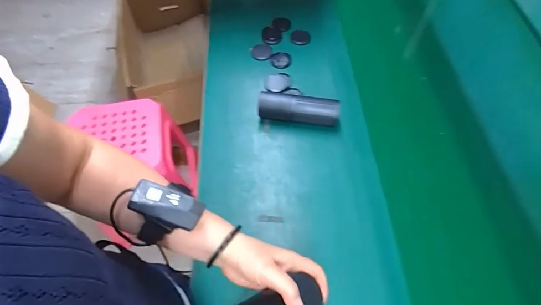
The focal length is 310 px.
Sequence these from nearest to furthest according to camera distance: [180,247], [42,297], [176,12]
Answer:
[42,297]
[180,247]
[176,12]

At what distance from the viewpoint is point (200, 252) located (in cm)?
36.2

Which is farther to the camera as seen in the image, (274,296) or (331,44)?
(331,44)

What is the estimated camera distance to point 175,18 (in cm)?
165.6

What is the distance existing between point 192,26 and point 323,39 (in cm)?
109.5

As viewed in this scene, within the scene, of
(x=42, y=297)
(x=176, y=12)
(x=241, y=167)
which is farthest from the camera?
(x=176, y=12)

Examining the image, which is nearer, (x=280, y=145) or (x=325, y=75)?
(x=280, y=145)

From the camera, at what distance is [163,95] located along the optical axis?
1203 millimetres

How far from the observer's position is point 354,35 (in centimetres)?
105.6

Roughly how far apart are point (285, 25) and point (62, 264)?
0.778 meters

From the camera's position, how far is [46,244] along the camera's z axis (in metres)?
0.168

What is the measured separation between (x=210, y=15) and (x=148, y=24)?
1029 millimetres

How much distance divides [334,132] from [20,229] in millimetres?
568

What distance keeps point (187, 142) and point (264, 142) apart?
768mm

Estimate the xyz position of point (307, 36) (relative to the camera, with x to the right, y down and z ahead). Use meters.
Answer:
(0.094, -0.289, 0.770)

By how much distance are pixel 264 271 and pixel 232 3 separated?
0.790 m

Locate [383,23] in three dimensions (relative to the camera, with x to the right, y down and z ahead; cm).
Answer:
(39.3, -44.9, 106.5)

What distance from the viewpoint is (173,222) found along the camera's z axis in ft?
1.043

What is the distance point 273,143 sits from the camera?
63.2 cm

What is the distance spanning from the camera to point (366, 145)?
666mm

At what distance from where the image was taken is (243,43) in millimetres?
777

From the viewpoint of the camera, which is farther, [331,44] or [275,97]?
[331,44]

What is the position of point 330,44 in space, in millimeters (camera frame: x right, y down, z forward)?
(147, -262, 746)
